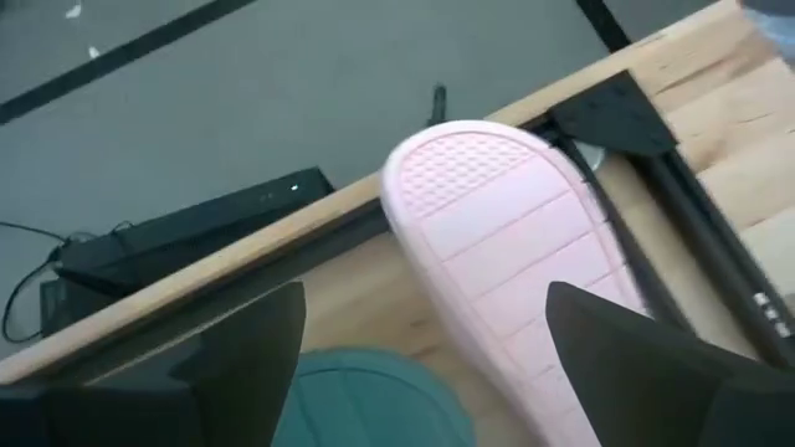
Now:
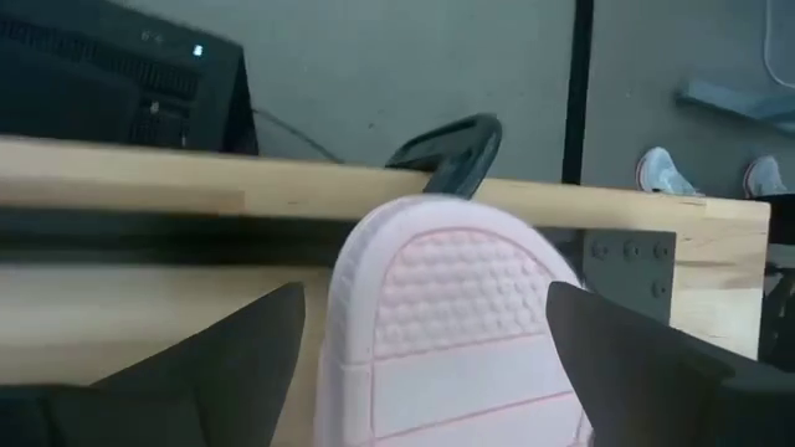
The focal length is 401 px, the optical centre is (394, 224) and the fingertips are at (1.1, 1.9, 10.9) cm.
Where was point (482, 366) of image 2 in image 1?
[490, 200]
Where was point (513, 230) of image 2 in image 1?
[460, 126]
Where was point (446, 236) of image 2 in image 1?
[423, 148]
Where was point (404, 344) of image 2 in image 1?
[429, 207]
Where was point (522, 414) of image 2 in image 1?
[540, 216]
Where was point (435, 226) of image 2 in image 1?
[419, 146]
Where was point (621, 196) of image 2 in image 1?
[576, 74]
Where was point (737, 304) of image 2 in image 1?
[760, 83]
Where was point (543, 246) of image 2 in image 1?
[487, 125]
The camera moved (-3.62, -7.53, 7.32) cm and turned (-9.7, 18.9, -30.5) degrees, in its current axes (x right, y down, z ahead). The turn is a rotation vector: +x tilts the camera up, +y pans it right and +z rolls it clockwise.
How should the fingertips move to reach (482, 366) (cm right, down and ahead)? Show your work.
In image 1: (490, 200)
Lens distortion: small
With the camera's turn undone = (490, 200) rotated by (9.7, -18.9, 30.5) degrees = (379, 152)
Shift in y = 152 - 366 = -214 px
Pixels from centre = 152 - 224 = -72 px
Depth = (focal length * move down - pixels from centre * move ahead) / shift = (401 * (-7.53) - (-72) * 7.32) / (-214) = (-3019.53 - (-527.04)) / (-214) = -2492.49 / (-214) = 11.6 cm
Right of the camera = (x - centre x) * depth / focal length = (482 - 394) * 11.6 / 401 = 2.5 cm
Down from the camera = (y - centre y) * depth / focal length = (366 - 224) * 11.6 / 401 = 4.1 cm
From the fingertips = (right, down, depth) - fingertips = (2.5, 4.1, 11.6) - (1.1, 1.9, 10.9) = (1.4, 2.2, 0.7) cm
If I closed now, would that point be between the fingertips? no
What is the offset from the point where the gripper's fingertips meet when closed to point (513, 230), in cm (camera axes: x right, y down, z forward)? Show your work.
In image 1: (460, 126)
Lens distortion: small
With the camera's turn undone = (460, 126) rotated by (9.7, -18.9, 30.5) degrees = (393, 70)
Shift in y = 70 - 230 = -160 px
Pixels from centre = 70 - 224 = -154 px
Depth = (focal length * move down - pixels from centre * move ahead) / shift = (401 * (-7.53) - (-154) * 7.32) / (-160) = (-3019.53 - (-1127.28)) / (-160) = -1892.25 / (-160) = 11.8 cm
Right of the camera = (x - centre x) * depth / focal length = (513 - 394) * 11.8 / 401 = 3.5 cm
Down from the camera = (y - centre y) * depth / focal length = (230 - 224) * 11.8 / 401 = 0.2 cm
From the fingertips = (right, down, depth) - fingertips = (3.5, 0.2, 11.8) - (1.1, 1.9, 10.9) = (2.4, -1.7, 0.9) cm
If I closed now, would that point be between the fingertips? maybe
